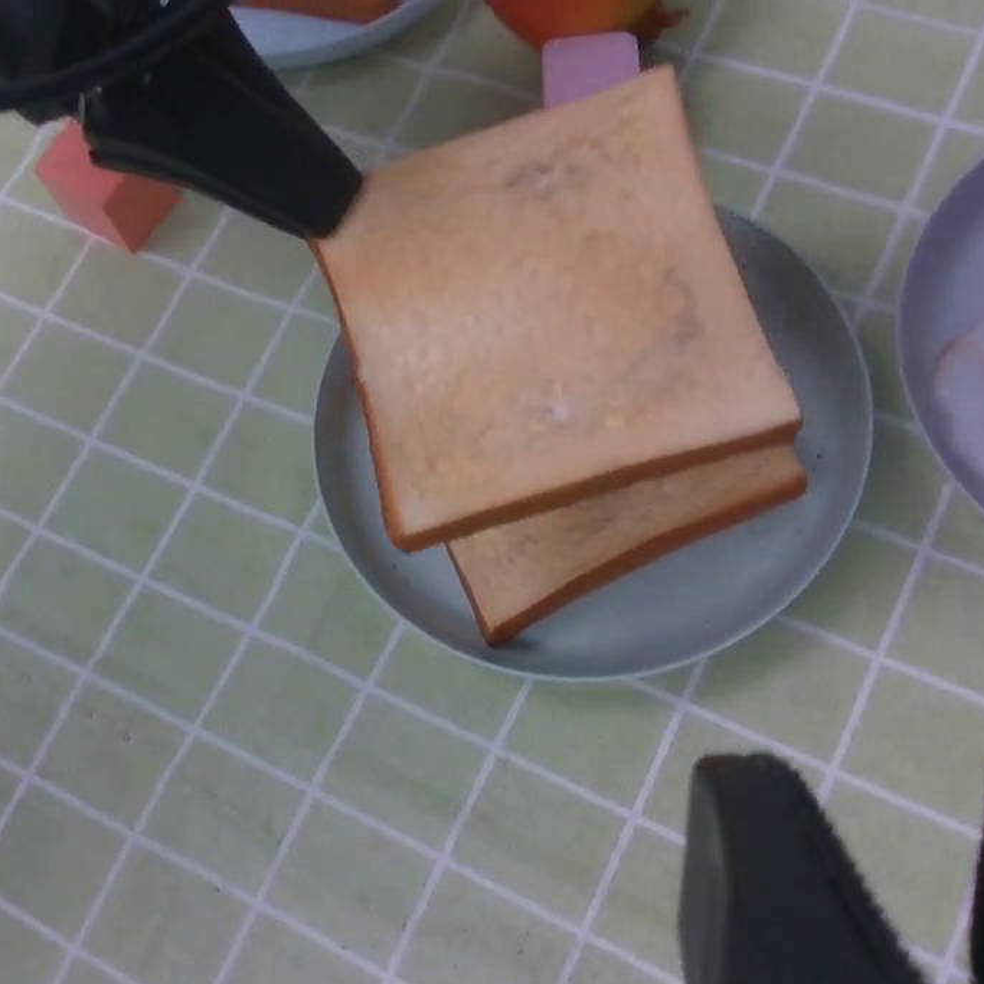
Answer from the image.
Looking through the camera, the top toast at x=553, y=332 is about 38.0 centimetres away.
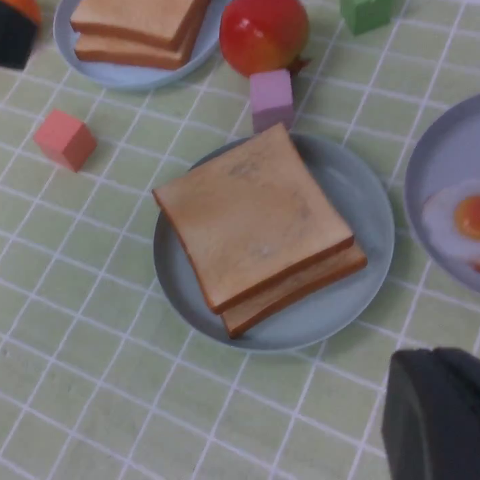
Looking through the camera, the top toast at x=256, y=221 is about 45.4 centimetres away.
